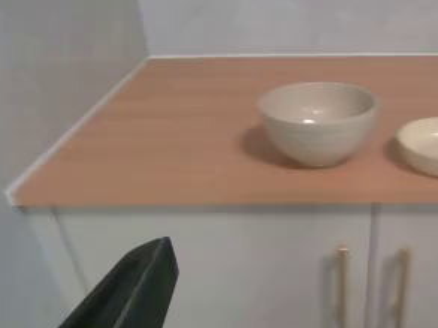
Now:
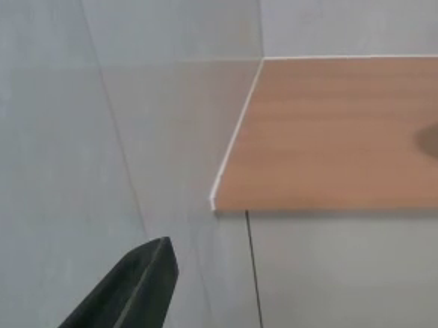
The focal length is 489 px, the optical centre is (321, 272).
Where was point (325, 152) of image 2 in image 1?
[143, 149]
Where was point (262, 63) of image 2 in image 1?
[144, 62]
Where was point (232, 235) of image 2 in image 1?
[39, 230]
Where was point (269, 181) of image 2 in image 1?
[70, 178]
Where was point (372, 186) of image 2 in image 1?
[166, 182]
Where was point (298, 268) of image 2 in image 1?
hidden
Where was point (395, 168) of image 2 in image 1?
[200, 165]
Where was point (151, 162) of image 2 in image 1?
out of view
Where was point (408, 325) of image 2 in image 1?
[240, 319]
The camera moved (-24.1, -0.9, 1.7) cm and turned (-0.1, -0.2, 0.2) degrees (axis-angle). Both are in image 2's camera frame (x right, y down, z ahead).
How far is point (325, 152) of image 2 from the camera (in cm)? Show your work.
In image 1: (143, 149)
Lens distortion: small
Corrected for the turn = (143, 149) rotated by (0.1, 0.2, -0.2) degrees = (144, 149)
Parallax in x = 144 - 325 = -181 px
Pixels from centre = 144 - 321 = -177 px
Depth = (focal length * move right - pixels from centre * move ahead) / parallax = (489 * (-24.1) - (-177) * 1.7) / (-181) = (-11784.9 - (-300.9)) / (-181) = -11484 / (-181) = 63.4 cm
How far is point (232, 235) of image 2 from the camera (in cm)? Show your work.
In image 1: (39, 230)
Lens distortion: small
Corrected for the turn = (39, 230) rotated by (0.1, 0.2, -0.2) degrees = (41, 230)
Parallax in x = 41 - 232 = -191 px
Pixels from centre = 41 - 321 = -280 px
Depth = (focal length * move right - pixels from centre * move ahead) / parallax = (489 * (-24.1) - (-280) * 1.7) / (-191) = (-11784.9 - (-476)) / (-191) = -11308.9 / (-191) = 59.2 cm
